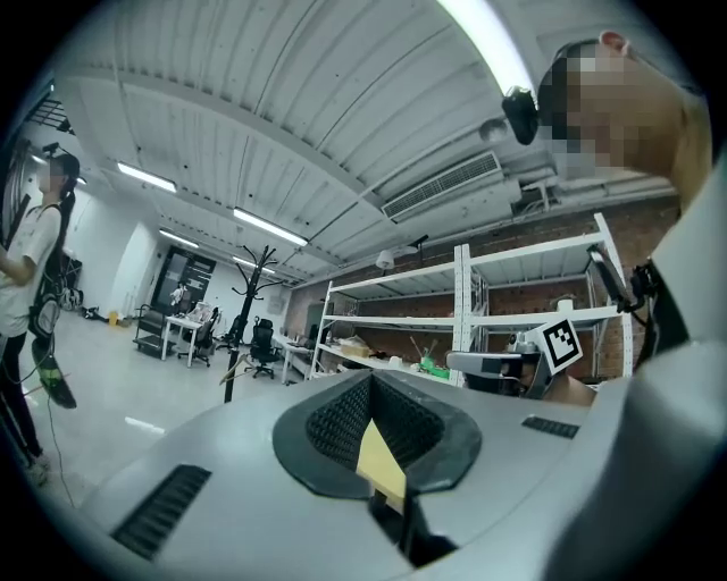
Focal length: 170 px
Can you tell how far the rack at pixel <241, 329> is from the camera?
0.98 metres.
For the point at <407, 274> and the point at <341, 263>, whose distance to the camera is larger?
The point at <341, 263>.
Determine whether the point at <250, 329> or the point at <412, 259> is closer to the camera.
The point at <412, 259>.
